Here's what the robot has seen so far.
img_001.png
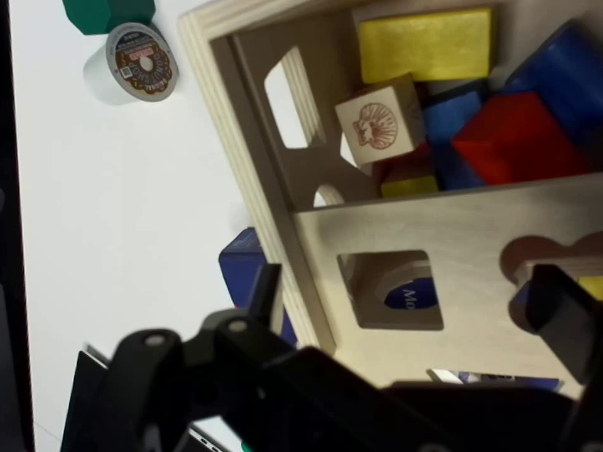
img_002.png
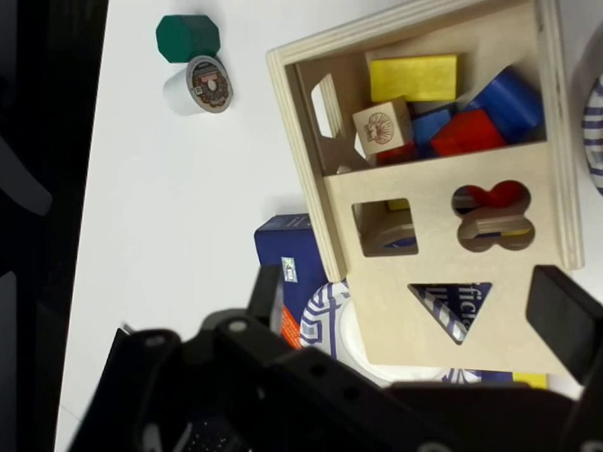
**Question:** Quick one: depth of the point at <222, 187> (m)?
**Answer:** I'd say 0.482 m.

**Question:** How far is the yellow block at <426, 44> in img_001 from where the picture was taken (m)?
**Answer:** About 0.224 m.

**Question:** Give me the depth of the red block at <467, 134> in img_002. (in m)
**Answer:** Somewhere near 0.296 m.

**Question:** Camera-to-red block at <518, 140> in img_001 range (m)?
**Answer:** 0.193 m or so.

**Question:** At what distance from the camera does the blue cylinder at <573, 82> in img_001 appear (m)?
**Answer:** Around 0.189 m.

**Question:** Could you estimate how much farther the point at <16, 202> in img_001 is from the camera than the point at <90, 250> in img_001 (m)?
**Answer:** My estimate is 0.332 m.

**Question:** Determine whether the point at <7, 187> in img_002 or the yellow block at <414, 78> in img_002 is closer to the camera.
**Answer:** The yellow block at <414, 78> in img_002, I think.

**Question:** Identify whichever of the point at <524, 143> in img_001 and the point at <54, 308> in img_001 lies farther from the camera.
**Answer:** The point at <54, 308> in img_001 is further away.

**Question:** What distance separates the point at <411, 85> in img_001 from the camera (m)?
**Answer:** About 0.224 m from the camera.

